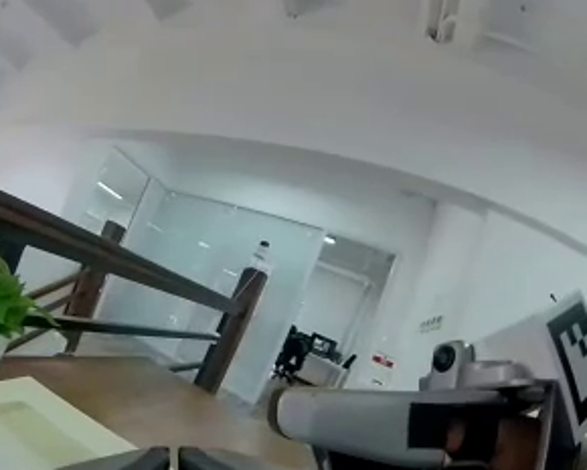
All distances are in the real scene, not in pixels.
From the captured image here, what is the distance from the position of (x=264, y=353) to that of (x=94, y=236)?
3301 millimetres

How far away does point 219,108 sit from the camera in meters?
2.536

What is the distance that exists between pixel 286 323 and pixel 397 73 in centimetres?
275.4

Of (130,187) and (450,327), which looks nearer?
(450,327)

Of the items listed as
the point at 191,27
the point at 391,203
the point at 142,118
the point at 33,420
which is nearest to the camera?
the point at 33,420

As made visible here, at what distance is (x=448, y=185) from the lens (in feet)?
6.751

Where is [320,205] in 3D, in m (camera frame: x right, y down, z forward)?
(0.336, -0.360, 4.002)

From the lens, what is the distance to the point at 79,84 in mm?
3042

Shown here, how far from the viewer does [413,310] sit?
120.72 inches

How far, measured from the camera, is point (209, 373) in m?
1.672

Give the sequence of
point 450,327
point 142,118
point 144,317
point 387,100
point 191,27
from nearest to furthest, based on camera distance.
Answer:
1. point 450,327
2. point 387,100
3. point 142,118
4. point 191,27
5. point 144,317

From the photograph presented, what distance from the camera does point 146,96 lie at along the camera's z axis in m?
2.757

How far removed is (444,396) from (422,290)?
129.12 inches

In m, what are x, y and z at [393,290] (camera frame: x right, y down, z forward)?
(1.131, 0.584, 3.561)

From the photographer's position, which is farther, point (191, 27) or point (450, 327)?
point (191, 27)

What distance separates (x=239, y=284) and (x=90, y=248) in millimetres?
1438

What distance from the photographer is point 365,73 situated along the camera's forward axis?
245.5 cm

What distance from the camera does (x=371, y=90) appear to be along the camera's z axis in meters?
2.386

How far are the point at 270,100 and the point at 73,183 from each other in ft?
7.401

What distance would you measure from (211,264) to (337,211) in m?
1.738

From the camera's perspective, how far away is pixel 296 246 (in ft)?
13.300

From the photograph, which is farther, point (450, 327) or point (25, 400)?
point (450, 327)

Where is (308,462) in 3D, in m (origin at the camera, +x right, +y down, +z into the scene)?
(0.068, 0.481, 0.575)
